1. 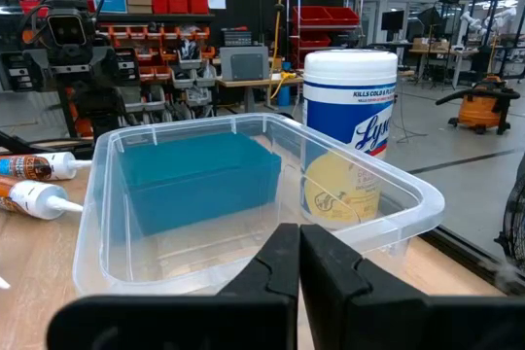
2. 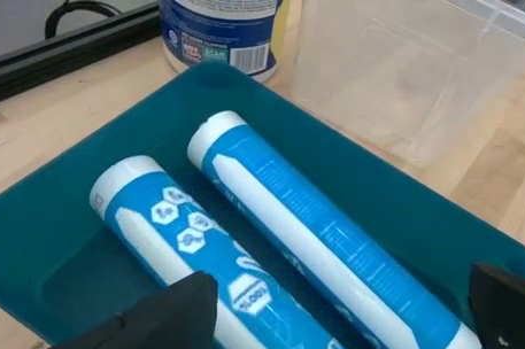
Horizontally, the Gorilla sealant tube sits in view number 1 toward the left.
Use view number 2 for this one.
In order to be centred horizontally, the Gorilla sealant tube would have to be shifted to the left.
